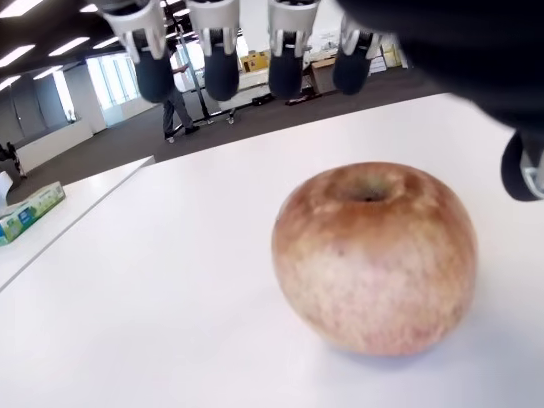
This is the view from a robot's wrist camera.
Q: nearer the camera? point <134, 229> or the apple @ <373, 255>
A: The closer one is the apple @ <373, 255>.
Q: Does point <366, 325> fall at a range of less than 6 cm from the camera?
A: no
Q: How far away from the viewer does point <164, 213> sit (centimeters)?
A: The camera is 42.5 cm from point <164, 213>.
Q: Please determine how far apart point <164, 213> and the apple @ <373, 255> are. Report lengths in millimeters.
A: They're about 333 mm apart.
